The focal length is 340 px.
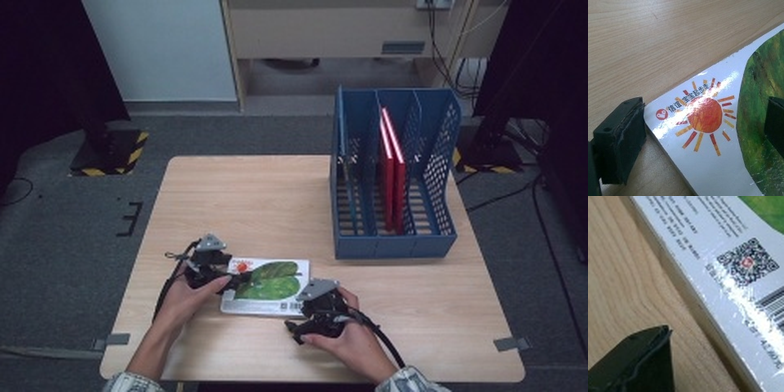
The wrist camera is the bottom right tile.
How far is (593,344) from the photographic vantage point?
0.392 ft

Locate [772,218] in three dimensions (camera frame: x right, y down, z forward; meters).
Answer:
(0.027, -0.024, 0.105)

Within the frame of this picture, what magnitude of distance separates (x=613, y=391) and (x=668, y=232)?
6.9cm

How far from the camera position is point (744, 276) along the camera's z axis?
0.106m

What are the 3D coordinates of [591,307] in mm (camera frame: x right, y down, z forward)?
(-31, 5, 127)

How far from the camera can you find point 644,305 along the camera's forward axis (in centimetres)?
12.2

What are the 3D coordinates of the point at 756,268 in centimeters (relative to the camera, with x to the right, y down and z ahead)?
(2.2, -0.8, 10.5)

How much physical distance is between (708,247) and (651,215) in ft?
0.087

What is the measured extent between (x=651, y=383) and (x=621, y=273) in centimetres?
6.3

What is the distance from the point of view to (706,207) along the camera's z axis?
12.3 centimetres

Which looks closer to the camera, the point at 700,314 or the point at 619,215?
the point at 700,314

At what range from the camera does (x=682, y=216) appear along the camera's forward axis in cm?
12.4

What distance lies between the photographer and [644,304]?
0.403 feet

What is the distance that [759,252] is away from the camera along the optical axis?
0.347ft

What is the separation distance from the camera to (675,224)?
0.403 ft

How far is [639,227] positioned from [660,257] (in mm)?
17

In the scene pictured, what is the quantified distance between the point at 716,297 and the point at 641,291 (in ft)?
0.103

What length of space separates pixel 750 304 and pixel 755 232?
0.024 m

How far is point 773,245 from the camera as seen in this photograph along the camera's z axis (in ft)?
0.342
